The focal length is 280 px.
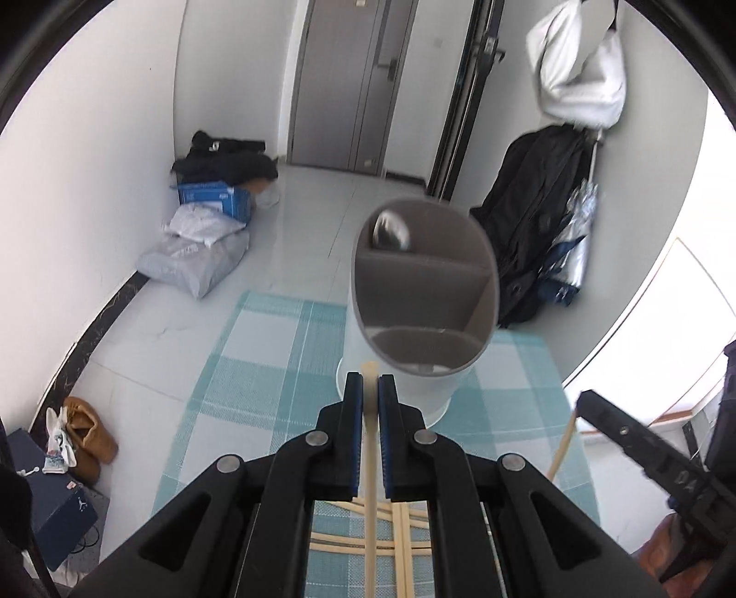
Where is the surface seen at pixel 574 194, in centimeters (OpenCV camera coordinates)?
(35.6, -20.6, 35.9)

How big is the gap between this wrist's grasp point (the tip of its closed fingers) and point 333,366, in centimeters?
17.0

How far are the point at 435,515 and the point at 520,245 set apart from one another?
1.609ft

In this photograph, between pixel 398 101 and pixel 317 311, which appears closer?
pixel 317 311

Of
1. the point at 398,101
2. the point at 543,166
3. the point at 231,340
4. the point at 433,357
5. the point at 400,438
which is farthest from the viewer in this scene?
the point at 398,101

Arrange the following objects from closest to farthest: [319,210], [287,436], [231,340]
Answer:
[287,436], [231,340], [319,210]

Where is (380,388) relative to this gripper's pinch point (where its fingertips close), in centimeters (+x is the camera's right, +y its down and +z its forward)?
(0.6, -0.3, -1.2)

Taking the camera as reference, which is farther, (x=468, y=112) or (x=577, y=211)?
(x=468, y=112)

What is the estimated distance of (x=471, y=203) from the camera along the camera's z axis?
1.017 meters

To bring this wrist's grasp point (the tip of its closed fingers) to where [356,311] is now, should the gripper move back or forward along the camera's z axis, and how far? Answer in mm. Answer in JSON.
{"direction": "forward", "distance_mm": 52}

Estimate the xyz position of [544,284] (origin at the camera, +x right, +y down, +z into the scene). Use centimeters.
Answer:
(31.2, -5.3, 42.7)

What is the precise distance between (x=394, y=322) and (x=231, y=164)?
1.084 m

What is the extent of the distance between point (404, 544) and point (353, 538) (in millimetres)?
40

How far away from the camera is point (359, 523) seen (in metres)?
0.181

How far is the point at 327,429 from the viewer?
0.092 metres

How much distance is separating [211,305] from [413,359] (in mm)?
902

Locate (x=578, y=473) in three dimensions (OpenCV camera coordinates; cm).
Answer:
(24.5, 18.4, 22.0)

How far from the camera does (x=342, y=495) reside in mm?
67

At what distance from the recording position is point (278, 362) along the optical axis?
0.286m

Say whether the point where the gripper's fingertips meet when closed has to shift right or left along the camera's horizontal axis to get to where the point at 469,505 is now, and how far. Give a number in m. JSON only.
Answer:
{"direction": "right", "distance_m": 0.025}

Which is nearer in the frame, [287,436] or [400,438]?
[400,438]

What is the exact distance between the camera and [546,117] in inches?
18.82

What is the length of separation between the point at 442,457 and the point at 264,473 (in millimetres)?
53

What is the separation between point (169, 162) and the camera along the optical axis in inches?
32.83

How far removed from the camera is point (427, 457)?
0.245 feet

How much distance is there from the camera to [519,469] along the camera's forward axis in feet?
0.202
